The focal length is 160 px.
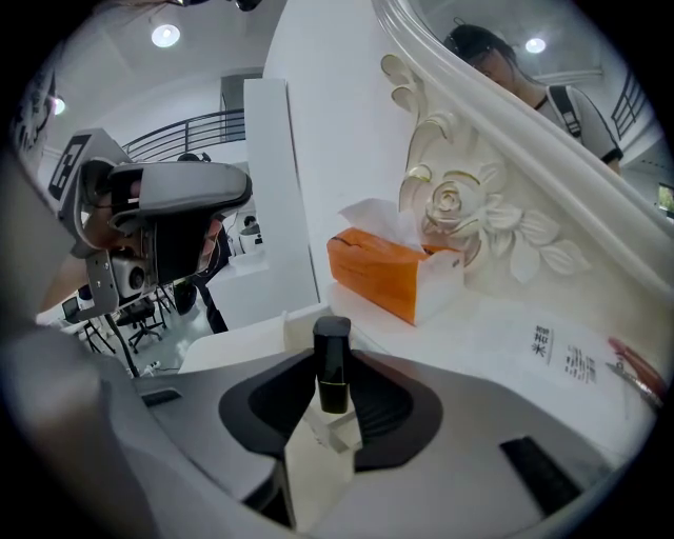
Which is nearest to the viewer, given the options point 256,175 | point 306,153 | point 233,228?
point 306,153

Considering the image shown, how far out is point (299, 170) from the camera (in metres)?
0.685

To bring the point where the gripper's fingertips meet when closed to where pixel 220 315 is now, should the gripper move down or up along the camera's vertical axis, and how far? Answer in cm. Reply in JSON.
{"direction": "down", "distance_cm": 22.3}

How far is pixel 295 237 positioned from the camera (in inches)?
32.15

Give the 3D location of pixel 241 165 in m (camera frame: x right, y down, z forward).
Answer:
(-1.832, -1.957, 2.438)

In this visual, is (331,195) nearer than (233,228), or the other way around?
(331,195)

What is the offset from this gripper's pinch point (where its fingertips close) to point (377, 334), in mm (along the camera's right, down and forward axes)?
(42, 5, 27)

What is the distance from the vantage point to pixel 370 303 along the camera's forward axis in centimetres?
17.2

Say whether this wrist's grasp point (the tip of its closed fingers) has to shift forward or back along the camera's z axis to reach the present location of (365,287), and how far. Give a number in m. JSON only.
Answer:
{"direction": "forward", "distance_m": 0.066}

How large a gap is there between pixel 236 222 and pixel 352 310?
2956mm

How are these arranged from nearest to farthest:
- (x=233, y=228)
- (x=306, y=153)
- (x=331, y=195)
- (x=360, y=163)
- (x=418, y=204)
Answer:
(x=418, y=204) → (x=360, y=163) → (x=331, y=195) → (x=306, y=153) → (x=233, y=228)

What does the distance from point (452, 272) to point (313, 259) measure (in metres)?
0.770

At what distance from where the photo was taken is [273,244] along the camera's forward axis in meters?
0.792

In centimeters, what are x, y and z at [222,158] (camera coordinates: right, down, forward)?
(-215.0, -205.7, 222.0)

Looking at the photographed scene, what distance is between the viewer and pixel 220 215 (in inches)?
4.08

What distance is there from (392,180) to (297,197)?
26.10 inches

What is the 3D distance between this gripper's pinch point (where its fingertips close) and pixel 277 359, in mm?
37

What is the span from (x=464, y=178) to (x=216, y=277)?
3.615 ft

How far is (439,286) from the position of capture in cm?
13.0

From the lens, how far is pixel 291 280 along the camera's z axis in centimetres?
87.8

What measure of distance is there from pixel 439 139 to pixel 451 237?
0.110 meters

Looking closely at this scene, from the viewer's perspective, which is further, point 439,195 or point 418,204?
point 418,204

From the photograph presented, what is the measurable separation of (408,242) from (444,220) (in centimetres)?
4.6

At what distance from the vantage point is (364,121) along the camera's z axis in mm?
223

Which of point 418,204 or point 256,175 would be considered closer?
point 418,204

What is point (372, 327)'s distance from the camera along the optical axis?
0.141 m

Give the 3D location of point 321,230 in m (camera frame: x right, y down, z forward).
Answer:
(-0.064, -0.150, 0.604)
